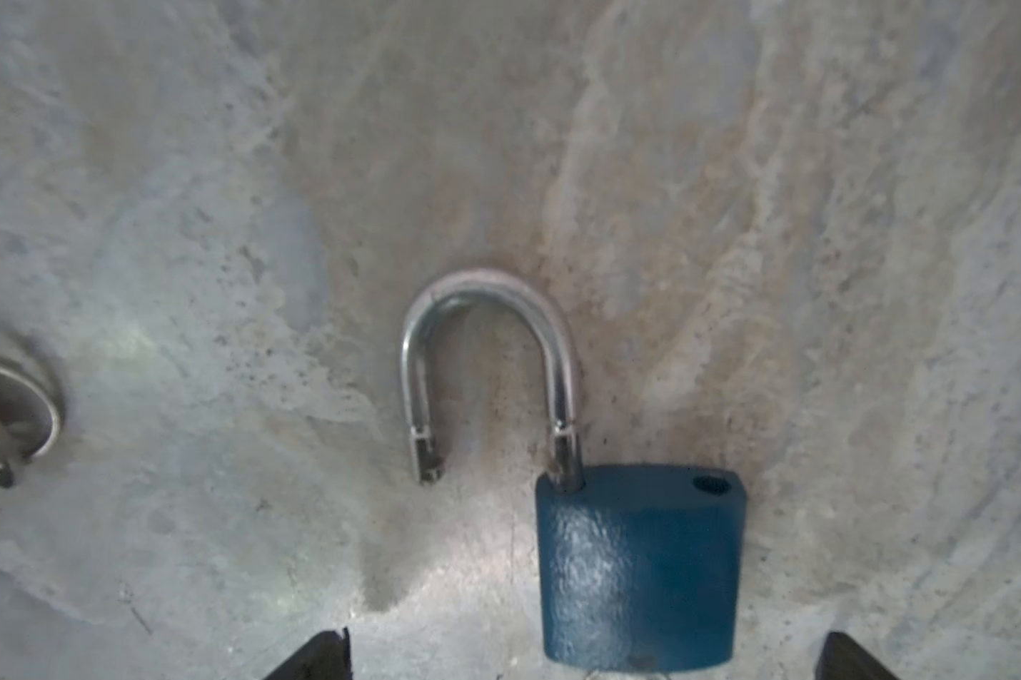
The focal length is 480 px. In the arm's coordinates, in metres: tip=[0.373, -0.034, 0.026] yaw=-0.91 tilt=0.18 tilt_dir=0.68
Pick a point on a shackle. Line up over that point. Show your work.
Shackle: pixel (468, 287)
Spot straight below the gripper: (564, 663)
Error right in the image ~ -0.016 m
Error up in the image ~ 0.068 m
Image right, in the arm's axes = (cos(yaw), sin(yaw)) = (cos(-0.91), sin(-0.91)) = (0.614, -0.790)
Image up, in the arm's axes = (-sin(yaw), cos(yaw)) = (0.790, 0.614)
Move = error right * image right + error up * image up = -0.016 * (0.614, -0.790) + 0.068 * (0.790, 0.614) = (0.044, 0.054) m
New position = tip + move = (0.373, -0.034) + (0.044, 0.054) = (0.417, 0.020) m
Distance to move = sqrt(0.044**2 + 0.054**2) = 0.070 m
Lined up before the move (within 0.02 m)? 0.070 >= 0.02, so no
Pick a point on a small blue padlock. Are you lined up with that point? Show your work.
Small blue padlock: pixel (640, 527)
Spot straight below the gripper: (564, 663)
Error right in the image ~ 0.013 m
Error up in the image ~ 0.030 m
Image right, in the arm's axes = (cos(yaw), sin(yaw)) = (cos(-0.91), sin(-0.91)) = (0.614, -0.790)
Image up, in the arm's axes = (-sin(yaw), cos(yaw)) = (0.790, 0.614)
Move = error right * image right + error up * image up = 0.013 * (0.614, -0.790) + 0.030 * (0.790, 0.614) = (0.032, 0.008) m
New position = tip + move = (0.373, -0.034) + (0.032, 0.008) = (0.405, -0.026) m
Distance to move = sqrt(0.032**2 + 0.008**2) = 0.033 m
Lined up (within 0.02 m)? 0.033 >= 0.02, so no
